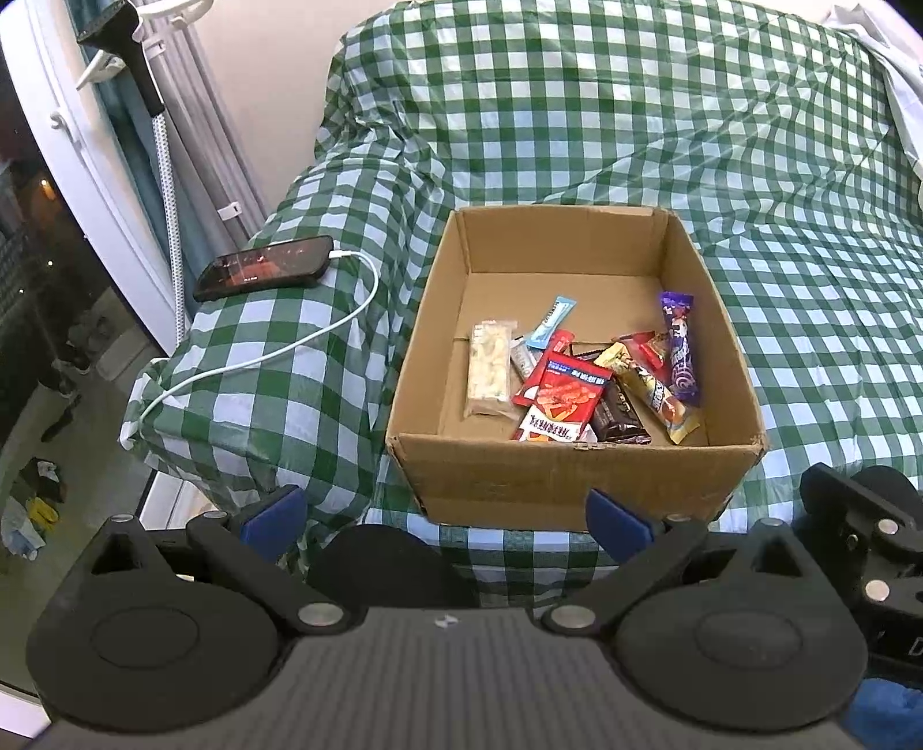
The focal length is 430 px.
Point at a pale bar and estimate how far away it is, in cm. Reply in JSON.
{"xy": [488, 369], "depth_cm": 42.8}
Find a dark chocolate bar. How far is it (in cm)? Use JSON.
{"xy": [619, 418], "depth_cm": 37.6}
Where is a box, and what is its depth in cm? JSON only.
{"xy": [569, 482], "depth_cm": 30.4}
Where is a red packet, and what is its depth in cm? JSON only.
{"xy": [563, 398], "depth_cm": 39.6}
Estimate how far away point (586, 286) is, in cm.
53.2
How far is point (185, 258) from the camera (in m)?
0.78
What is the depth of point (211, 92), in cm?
74.9
